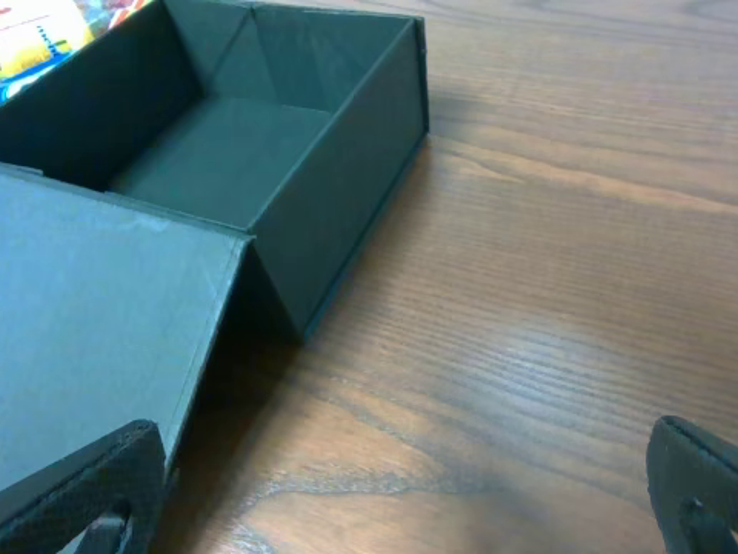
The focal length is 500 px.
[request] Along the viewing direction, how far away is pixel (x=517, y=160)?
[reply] Maybe 31.5 cm.
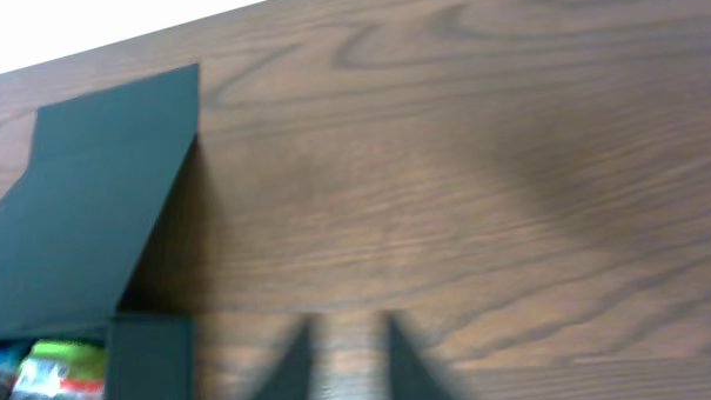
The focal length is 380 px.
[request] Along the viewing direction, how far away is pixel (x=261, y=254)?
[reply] Maybe 30.2 cm.
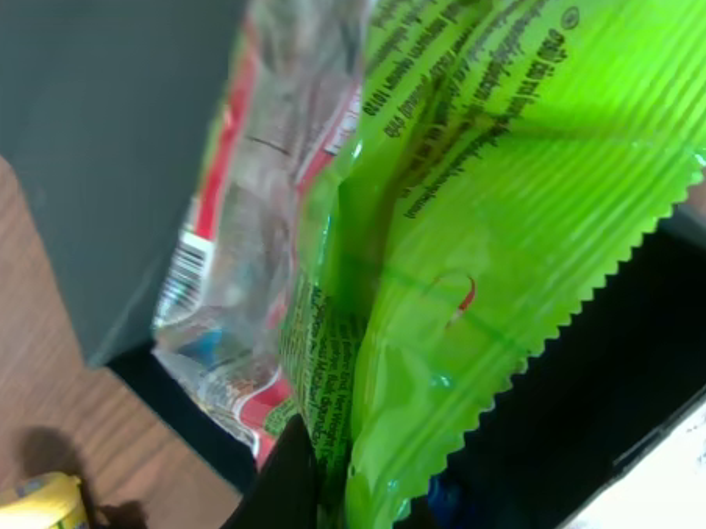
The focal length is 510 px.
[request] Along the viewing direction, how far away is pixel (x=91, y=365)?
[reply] Maybe 22.4 cm.
